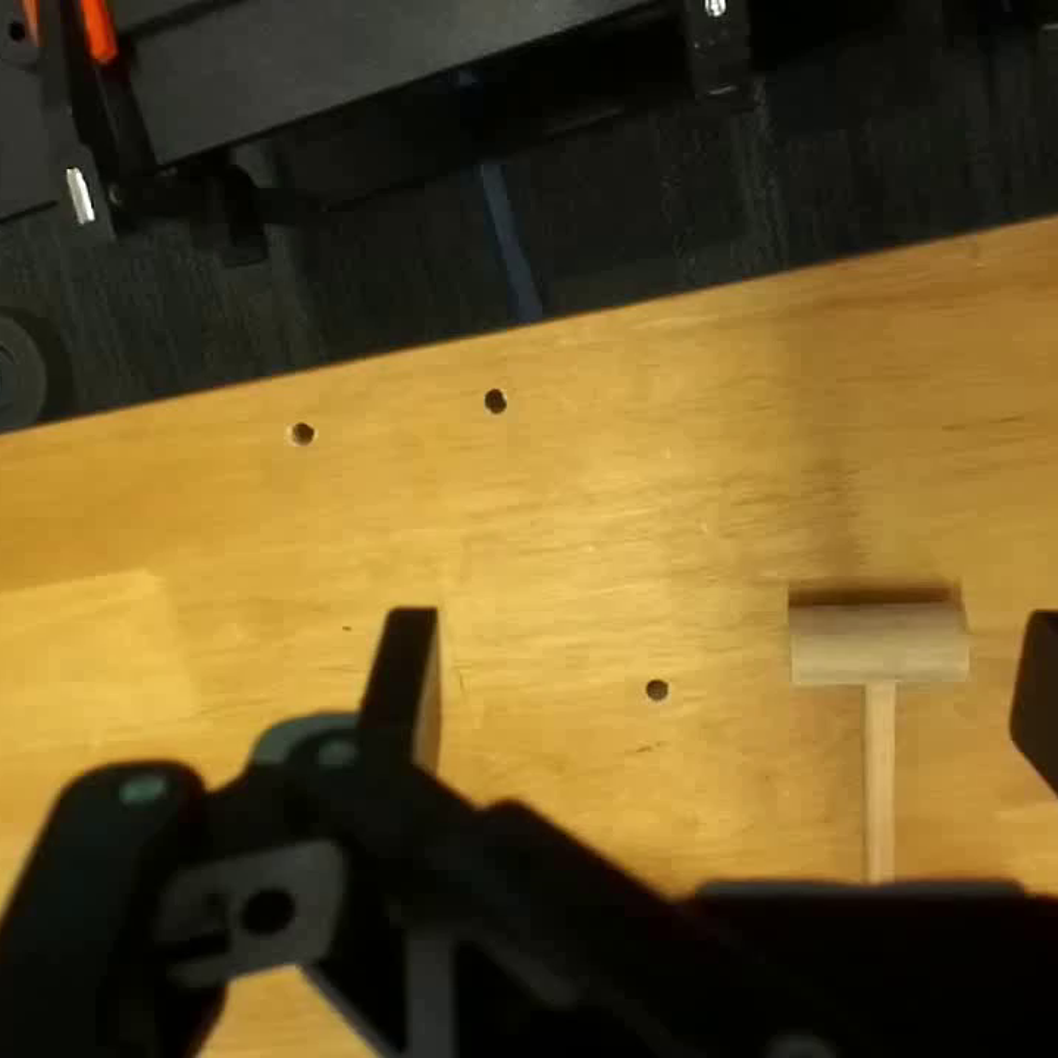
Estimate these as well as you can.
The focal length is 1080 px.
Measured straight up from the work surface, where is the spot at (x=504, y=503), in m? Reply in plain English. Measured up from the work surface, the spot at (x=504, y=503) is at 0.000 meters.
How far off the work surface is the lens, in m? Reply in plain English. The camera is 0.402 meters above the work surface.
